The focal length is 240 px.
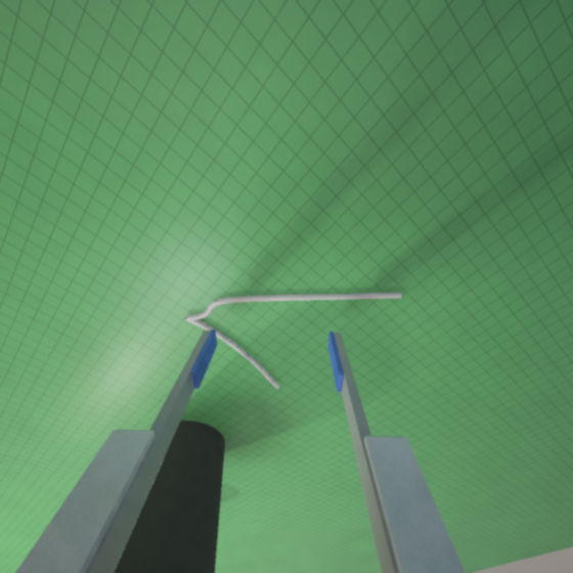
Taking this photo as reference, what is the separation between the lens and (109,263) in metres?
0.141

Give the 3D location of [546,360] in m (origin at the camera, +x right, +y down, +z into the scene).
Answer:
(0.194, 0.055, 0.177)

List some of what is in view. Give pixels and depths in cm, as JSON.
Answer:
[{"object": "cup", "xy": [180, 508], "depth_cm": 15.6}]

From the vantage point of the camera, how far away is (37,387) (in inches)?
7.55

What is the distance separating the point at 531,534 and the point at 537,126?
52.1 cm

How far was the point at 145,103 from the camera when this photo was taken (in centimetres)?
10.6

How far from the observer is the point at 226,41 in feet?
0.316

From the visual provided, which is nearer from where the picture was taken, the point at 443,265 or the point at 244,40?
the point at 244,40

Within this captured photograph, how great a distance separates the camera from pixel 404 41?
3.78 inches

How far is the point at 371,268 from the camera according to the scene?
0.468 feet

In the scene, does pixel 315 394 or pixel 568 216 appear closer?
pixel 568 216

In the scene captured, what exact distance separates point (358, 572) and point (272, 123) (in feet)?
2.129

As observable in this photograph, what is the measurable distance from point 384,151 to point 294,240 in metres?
0.061

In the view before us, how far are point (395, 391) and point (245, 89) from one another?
0.220 m

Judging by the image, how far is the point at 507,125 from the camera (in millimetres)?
109

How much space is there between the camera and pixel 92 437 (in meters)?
0.224

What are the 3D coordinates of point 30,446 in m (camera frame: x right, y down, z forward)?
(-0.249, 0.155, 0.231)
